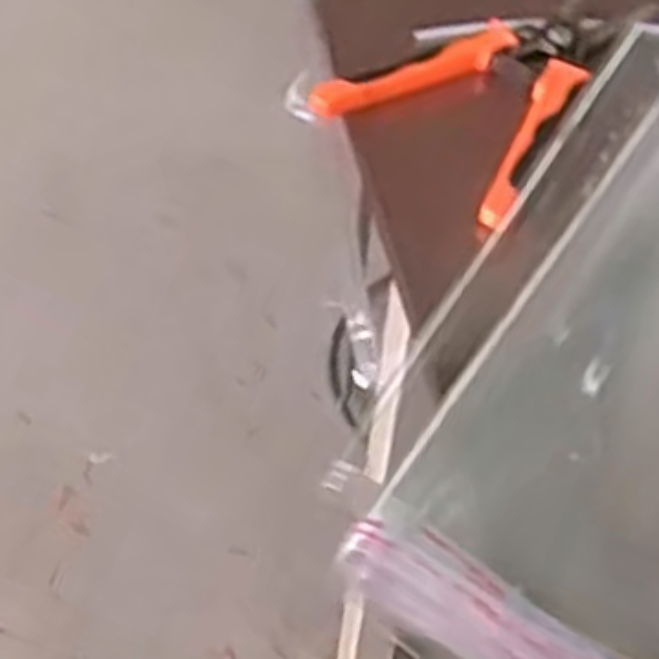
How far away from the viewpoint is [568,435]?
21.87 inches

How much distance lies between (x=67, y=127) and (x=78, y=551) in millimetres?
736

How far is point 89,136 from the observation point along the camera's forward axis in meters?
1.765

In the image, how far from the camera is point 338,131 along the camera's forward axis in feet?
2.153

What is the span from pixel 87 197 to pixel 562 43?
3.598 ft

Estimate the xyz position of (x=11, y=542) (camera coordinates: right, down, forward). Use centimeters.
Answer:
(-31.9, 21.2, 127.6)

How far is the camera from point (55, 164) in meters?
1.723

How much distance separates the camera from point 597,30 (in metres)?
0.705

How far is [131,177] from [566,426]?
4.082 ft

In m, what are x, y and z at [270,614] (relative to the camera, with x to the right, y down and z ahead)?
(-0.057, 0.281, 1.253)

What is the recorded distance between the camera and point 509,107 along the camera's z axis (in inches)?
26.88

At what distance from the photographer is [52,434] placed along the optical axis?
138.8 cm

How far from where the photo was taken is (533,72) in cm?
68.7

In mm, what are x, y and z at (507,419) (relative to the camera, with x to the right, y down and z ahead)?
(81, 40, 557)

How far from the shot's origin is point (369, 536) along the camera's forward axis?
1.606 feet

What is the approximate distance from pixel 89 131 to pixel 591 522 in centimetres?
137.3
